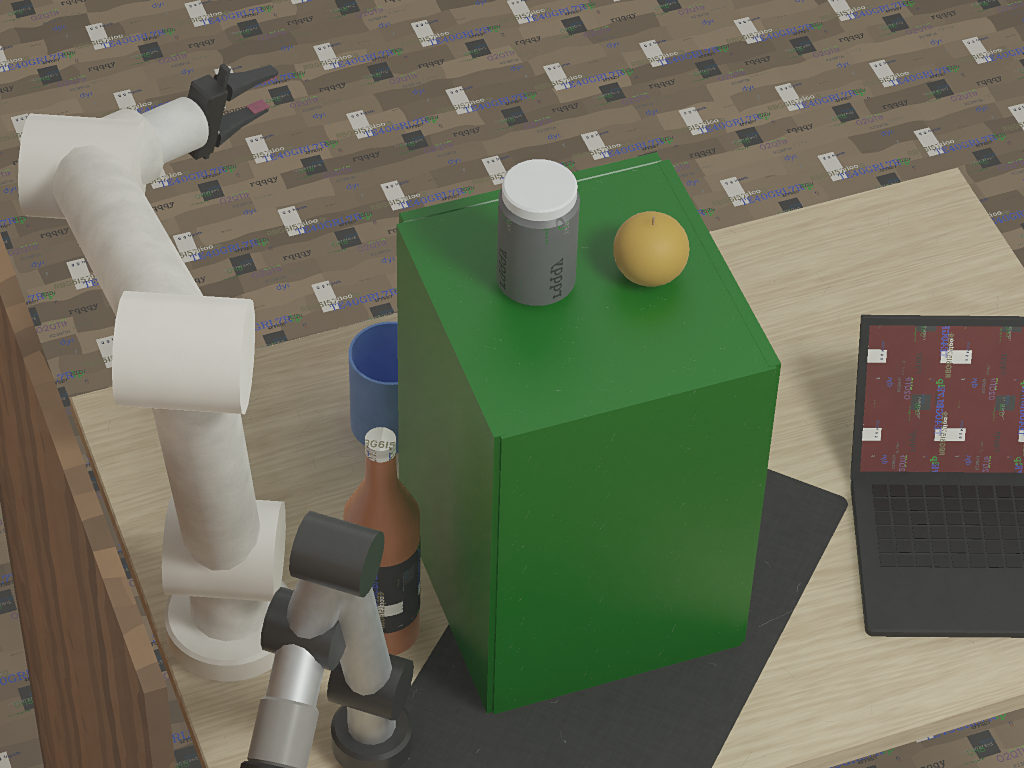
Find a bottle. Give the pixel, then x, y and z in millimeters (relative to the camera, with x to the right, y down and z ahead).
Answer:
[401,542], at (-109, 156, 3019)

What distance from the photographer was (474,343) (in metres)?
2.86

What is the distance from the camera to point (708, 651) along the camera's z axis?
10.362 ft

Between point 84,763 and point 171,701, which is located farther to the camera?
point 171,701

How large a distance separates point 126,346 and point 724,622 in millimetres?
789

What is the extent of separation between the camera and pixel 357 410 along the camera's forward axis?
3.31 m

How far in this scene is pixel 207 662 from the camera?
10.183ft

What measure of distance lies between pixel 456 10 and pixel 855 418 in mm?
2094

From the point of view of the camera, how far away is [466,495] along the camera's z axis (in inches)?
116.23

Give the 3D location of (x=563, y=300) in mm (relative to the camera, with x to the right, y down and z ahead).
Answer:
(49, -79, 2898)

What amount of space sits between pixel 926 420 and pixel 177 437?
2.989 ft

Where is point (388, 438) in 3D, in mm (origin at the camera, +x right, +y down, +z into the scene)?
(-119, 52, 2952)

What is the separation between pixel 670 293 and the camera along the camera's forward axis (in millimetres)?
2906

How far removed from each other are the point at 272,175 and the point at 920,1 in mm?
1170

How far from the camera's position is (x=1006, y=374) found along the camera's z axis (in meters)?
3.26

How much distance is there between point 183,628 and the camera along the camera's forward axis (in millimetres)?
3127

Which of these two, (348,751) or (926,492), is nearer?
(348,751)

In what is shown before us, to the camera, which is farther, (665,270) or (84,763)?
(84,763)
